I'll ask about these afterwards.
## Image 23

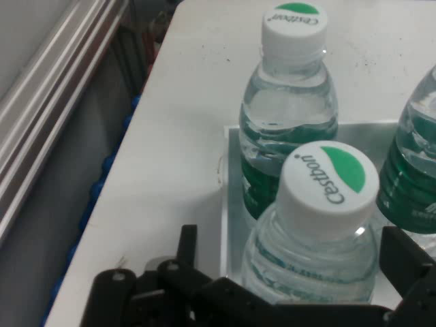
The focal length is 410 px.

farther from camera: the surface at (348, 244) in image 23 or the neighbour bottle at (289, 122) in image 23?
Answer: neighbour bottle at (289, 122) in image 23
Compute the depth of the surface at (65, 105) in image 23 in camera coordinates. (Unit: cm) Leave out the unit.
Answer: 56.6
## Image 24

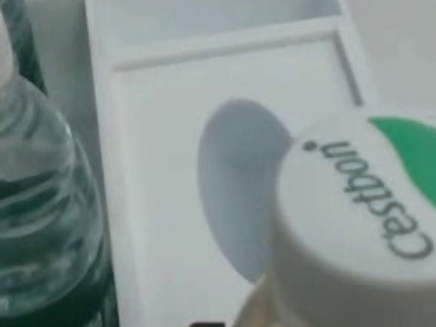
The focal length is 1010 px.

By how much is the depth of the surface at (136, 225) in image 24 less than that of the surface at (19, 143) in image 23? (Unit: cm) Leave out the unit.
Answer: 14.0
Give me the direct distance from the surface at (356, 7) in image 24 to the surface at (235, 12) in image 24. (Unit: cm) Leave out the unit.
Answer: 11.2
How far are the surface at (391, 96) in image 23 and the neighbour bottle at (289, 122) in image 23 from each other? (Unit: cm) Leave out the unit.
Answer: 24.6
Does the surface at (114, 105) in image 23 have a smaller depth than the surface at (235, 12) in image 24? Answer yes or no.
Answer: no
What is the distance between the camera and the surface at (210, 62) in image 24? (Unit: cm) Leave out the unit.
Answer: 39.7
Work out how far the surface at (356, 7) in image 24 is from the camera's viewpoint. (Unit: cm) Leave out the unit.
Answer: 53.0
